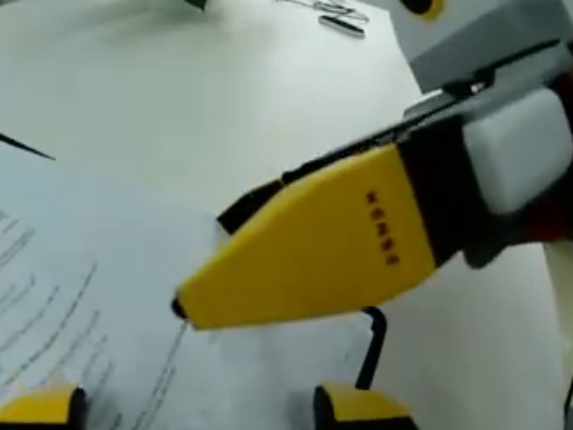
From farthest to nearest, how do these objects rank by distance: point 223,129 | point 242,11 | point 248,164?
point 242,11 → point 223,129 → point 248,164

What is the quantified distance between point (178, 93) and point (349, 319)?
0.850ft

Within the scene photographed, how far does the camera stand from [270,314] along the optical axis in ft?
0.256

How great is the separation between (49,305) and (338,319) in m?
0.124

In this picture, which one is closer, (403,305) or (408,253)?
(408,253)

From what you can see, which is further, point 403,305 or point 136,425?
point 403,305

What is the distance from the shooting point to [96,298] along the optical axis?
0.134m

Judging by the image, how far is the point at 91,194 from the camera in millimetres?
181

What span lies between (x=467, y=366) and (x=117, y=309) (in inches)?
6.93

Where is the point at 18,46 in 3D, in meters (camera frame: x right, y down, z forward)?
(-0.370, -0.255, 0.385)

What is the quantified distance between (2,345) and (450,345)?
0.694 ft

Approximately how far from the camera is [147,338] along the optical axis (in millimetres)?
127

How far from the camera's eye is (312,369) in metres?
0.132

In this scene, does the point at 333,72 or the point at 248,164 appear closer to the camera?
the point at 248,164

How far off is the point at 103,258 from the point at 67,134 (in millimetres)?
143

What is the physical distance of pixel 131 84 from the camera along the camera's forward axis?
319 mm

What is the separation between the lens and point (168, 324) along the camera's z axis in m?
0.132

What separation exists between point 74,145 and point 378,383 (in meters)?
0.243

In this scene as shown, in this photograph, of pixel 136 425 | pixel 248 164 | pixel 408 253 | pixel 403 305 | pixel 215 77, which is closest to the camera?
pixel 408 253

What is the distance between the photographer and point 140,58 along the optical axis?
0.380 metres

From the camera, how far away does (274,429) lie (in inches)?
4.35

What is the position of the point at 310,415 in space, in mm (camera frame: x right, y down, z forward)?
(12, 71, 118)

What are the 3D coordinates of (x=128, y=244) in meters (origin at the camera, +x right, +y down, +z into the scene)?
(-0.073, 0.014, 0.159)
